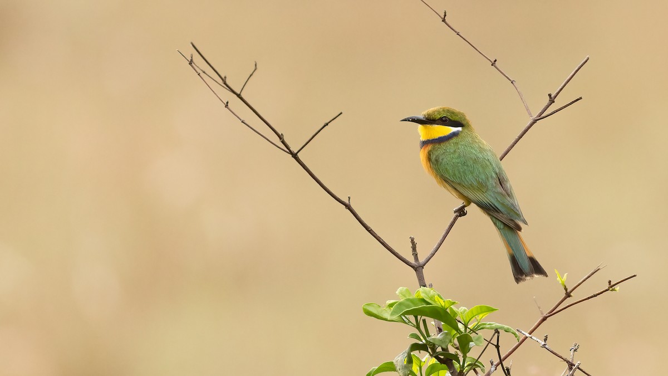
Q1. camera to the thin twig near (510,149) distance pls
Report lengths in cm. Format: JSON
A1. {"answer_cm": 70.1}

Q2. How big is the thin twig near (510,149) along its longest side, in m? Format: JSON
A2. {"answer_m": 0.188}

